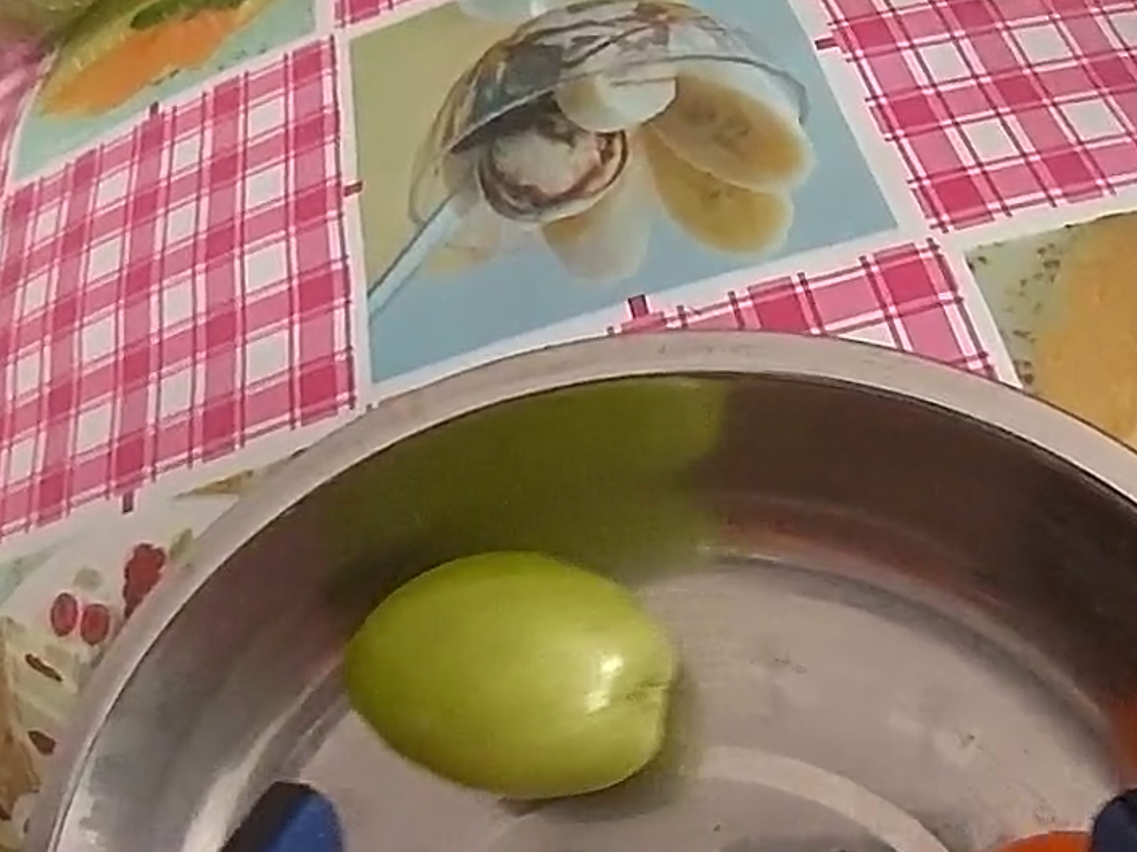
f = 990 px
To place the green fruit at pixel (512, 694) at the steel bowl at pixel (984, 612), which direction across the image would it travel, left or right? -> right
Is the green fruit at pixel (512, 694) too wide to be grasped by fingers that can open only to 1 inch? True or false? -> true
